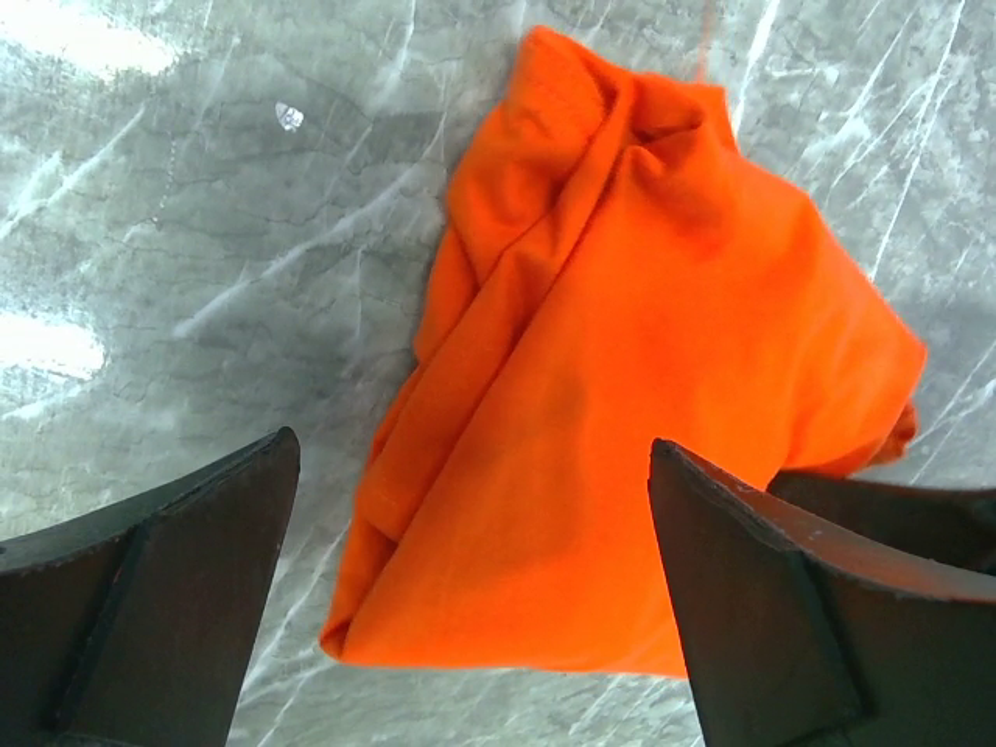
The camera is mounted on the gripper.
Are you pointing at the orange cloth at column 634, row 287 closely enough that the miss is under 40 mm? No
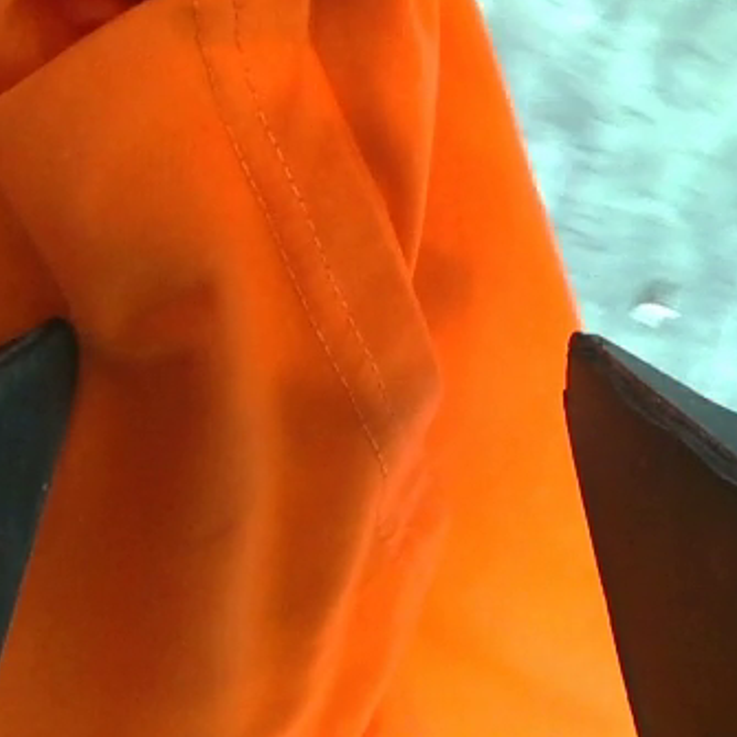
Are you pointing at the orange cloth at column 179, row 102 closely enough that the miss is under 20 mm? No
